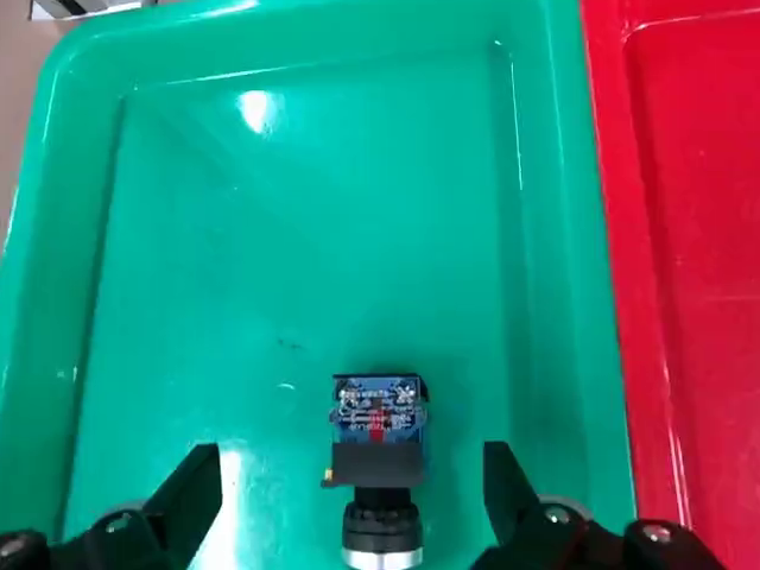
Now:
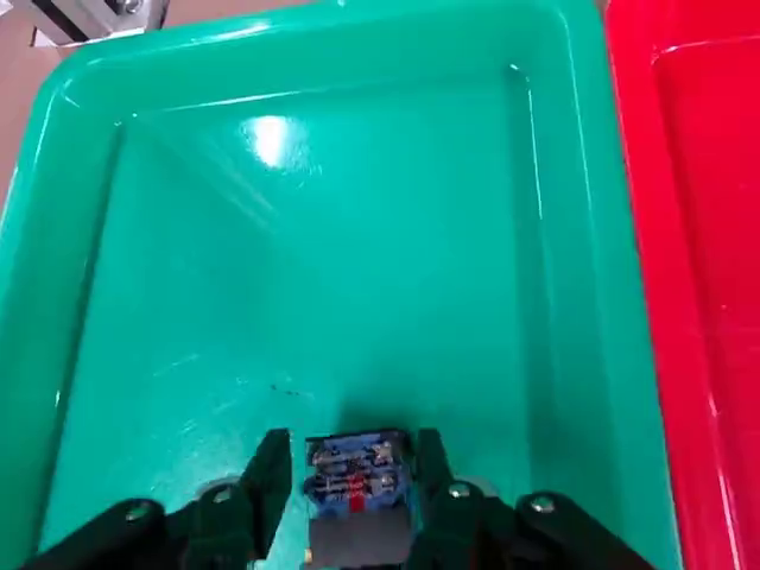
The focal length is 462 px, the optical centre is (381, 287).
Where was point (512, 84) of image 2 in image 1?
[494, 59]
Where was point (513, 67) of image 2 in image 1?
[497, 43]
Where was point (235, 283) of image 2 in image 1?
[239, 248]
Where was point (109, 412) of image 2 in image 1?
[127, 368]
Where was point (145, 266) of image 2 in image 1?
[153, 234]
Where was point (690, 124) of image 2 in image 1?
[656, 96]
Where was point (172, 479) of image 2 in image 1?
[189, 425]
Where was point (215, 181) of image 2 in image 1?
[216, 152]
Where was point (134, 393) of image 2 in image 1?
[149, 350]
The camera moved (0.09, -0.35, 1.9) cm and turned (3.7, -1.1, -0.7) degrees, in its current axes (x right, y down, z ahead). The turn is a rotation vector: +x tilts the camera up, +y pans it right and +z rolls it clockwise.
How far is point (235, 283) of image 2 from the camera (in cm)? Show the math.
Match in image 1: (239, 248)
Lens distortion: small
With the camera's turn undone = (239, 248) rotated by (-3.7, 1.1, 0.7) degrees = (249, 276)
Shift in x = 249 − 235 = 14 px
Pixels from centre = 249 − 381 = -132 px
Depth = (focal length × move right − pixels from centre × move ahead) ÷ shift = (462 × 0.09 − (-132) × 1.9) ÷ 14 = (41.58 − (-250.8)) ÷ 14 = 292.38 ÷ 14 = 20.9 cm
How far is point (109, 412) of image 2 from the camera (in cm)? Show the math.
Match in image 1: (127, 368)
Lens distortion: small
With the camera's turn undone = (127, 368) rotated by (-3.7, 1.1, 0.7) degrees = (134, 395)
Shift in x = 134 − 109 = 25 px
Pixels from centre = 134 − 381 = -247 px
Depth = (focal length × move right − pixels from centre × move ahead) ÷ shift = (462 × 0.09 − (-247) × 1.9) ÷ 25 = (41.58 − (-469.3)) ÷ 25 = 510.88 ÷ 25 = 20.4 cm
